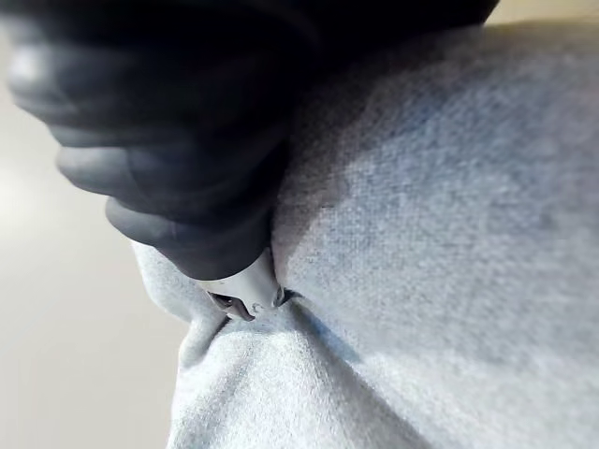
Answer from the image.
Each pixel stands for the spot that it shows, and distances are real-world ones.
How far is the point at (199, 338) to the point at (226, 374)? 23mm
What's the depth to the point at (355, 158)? 61mm
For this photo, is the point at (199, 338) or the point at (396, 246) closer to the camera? the point at (396, 246)
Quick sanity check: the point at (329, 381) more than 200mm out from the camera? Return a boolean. false
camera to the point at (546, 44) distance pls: 41mm
